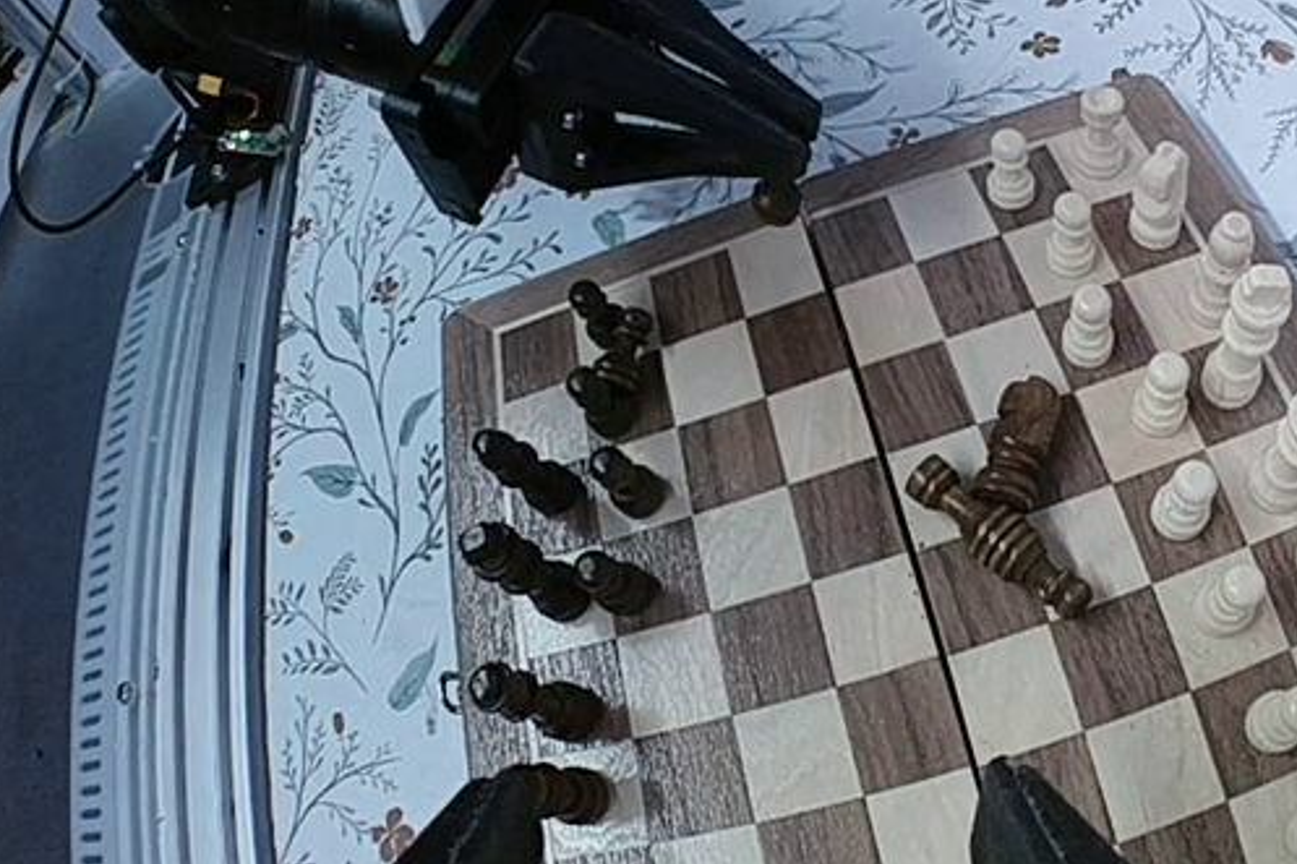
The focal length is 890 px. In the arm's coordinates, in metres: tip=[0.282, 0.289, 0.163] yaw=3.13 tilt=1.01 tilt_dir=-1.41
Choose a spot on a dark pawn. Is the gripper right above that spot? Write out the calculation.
Dark pawn: pixel (562, 708)
Going straight down, the gripper lands at: (884, 830)
Gap right in the image ≈ -0.084 m
Gap up in the image ≈ 0.035 m
Image right, in the arm's axes = (cos(yaw), sin(yaw)) = (cos(3.13), sin(3.13)) = (-1.000, 0.012)
Image up, in the arm's axes = (-sin(yaw), cos(yaw)) = (-0.012, -1.000)
Move = gap right × image right + gap up × image up = -0.084 × (-1.000, 0.012) + 0.035 × (-0.012, -1.000) = (0.084, -0.036) m
New position = tip + move = (0.282, 0.289) + (0.084, -0.036) = (0.366, 0.253) m
Length of the move = √(0.084² + (-0.036)²) = 0.091 m
Lined up (within 0.02 m)? 0.091 ≥ 0.02, so no
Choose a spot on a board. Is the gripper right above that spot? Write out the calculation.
Board: pixel (823, 679)
Going straight down, the gripper lands at: (884, 830)
Gap right in the image ≈ -0.014 m
Gap up in the image ≈ 0.042 m
Image right, in the arm's axes = (cos(yaw), sin(yaw)) = (cos(3.13), sin(3.13)) = (-1.000, 0.012)
Image up, in the arm's axes = (-sin(yaw), cos(yaw)) = (-0.012, -1.000)
Move = gap right × image right + gap up × image up = -0.014 × (-1.000, 0.012) + 0.042 × (-0.012, -1.000) = (0.013, -0.042) m
New position = tip + move = (0.282, 0.289) + (0.013, -0.042) = (0.295, 0.247) m
Length of the move = √(0.013² + (-0.042)²) = 0.044 m
Lined up (within 0.02 m)? 0.044 ≥ 0.02, so no
